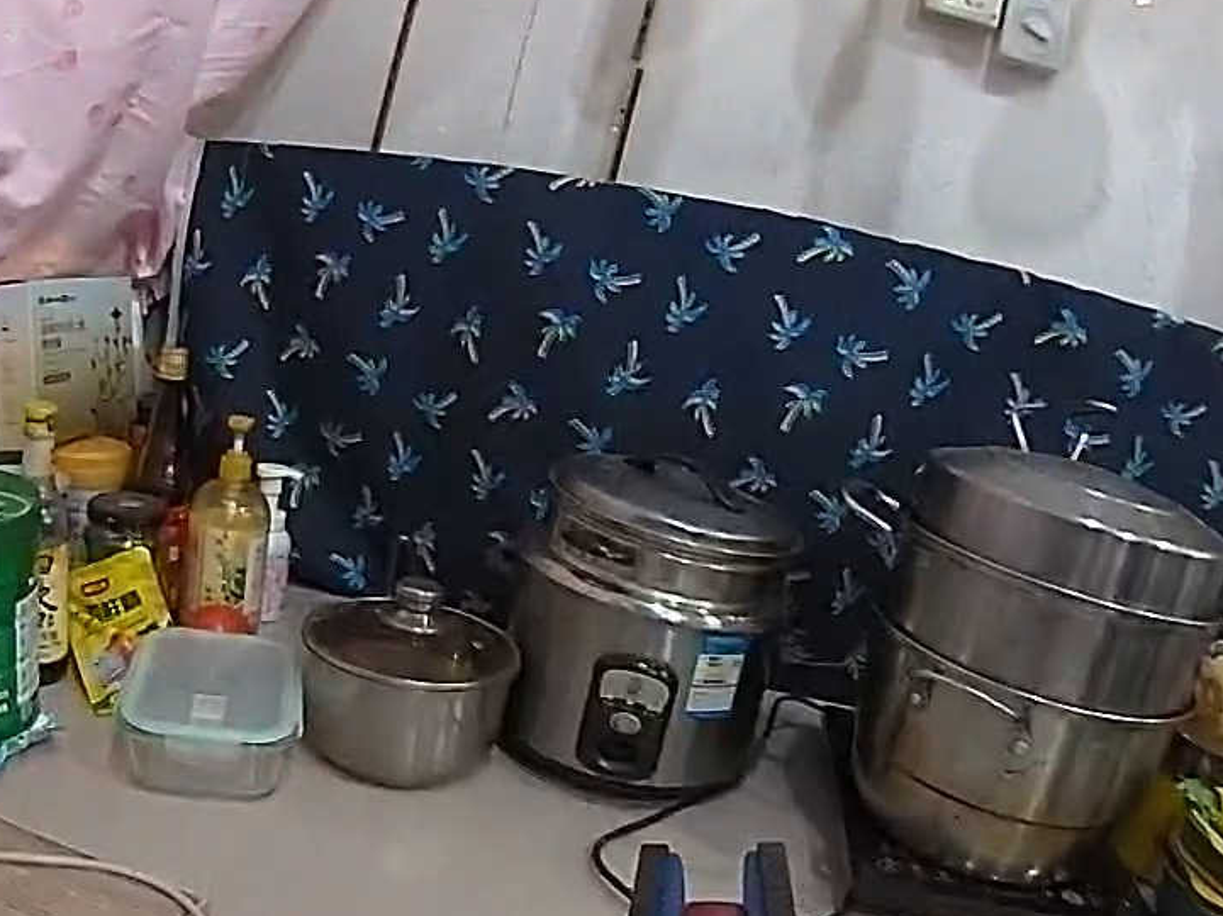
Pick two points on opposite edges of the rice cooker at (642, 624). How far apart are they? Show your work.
Real size ≈ 22.8 cm
Edge pixels: (515, 596), (774, 654)
Size in pixels = √((774 - 515)² + (654 - 596)²) = 265 px
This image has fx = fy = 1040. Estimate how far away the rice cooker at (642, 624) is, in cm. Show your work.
Depth = focal length × real size / size in pixels = 1040 × 22.8 / 265 = 89.5 cm
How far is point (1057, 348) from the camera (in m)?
1.04
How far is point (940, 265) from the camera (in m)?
1.02
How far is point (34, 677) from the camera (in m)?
0.69
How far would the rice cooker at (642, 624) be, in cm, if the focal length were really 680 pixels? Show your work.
Depth = focal length × real size / size in pixels = 680 × 22.8 / 265 = 58.5 cm
